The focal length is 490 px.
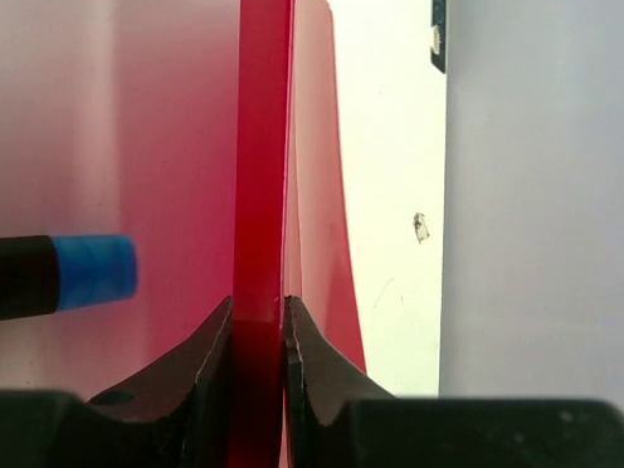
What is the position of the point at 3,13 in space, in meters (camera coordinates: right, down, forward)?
(-0.108, -0.077, 0.167)

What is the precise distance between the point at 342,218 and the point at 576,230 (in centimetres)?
21.7

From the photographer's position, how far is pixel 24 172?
17.0 cm

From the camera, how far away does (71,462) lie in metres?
0.04

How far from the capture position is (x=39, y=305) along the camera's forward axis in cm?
16.0

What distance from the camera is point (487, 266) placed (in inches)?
18.14

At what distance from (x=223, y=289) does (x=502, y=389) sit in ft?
1.03

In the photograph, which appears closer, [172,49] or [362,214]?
[172,49]

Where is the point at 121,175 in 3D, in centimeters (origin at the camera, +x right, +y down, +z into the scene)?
(-8.0, -2.4, 20.2)

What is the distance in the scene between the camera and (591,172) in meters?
0.41

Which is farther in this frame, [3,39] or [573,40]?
[573,40]

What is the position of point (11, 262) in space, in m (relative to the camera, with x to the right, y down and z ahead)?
(-0.098, 0.009, 0.154)

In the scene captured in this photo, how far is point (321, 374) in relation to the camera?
0.09 metres

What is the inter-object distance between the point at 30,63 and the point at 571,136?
0.41 m

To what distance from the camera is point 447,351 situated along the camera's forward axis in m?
0.48

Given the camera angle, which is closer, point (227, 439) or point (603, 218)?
point (227, 439)

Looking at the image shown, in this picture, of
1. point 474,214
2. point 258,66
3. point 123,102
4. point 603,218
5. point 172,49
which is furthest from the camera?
point 474,214

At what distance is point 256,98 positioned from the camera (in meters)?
0.10

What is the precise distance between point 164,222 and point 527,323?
0.34 m

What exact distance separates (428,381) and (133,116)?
342 mm

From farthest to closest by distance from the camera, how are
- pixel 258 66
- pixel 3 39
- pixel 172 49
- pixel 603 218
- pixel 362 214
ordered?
pixel 603 218, pixel 362 214, pixel 172 49, pixel 3 39, pixel 258 66

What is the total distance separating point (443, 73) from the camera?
48.1 centimetres

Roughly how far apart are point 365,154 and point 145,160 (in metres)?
0.19
